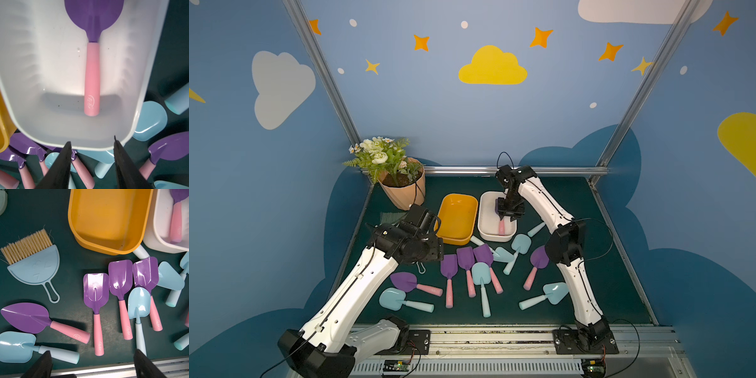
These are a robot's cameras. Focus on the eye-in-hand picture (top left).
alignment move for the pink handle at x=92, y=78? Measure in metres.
Right: 0.001 m, up: 0.033 m.
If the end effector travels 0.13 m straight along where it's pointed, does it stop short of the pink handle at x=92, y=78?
No.
